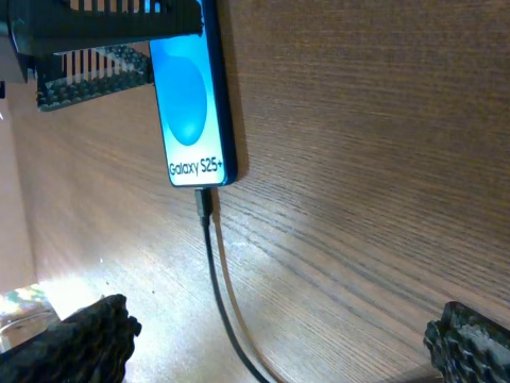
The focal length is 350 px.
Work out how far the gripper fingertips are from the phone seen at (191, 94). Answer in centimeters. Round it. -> The Euclidean distance from the gripper fingertips to the phone seen at (191, 94) is 16cm.
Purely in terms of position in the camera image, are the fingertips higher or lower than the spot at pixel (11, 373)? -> In the camera image, the fingertips appear higher than the spot at pixel (11, 373).
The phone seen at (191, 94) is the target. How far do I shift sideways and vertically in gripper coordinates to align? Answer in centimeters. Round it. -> To line the gripper up with the phone seen at (191, 94) in its own frame, it should move 6cm left and 4cm up.
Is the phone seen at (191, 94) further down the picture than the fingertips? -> No.
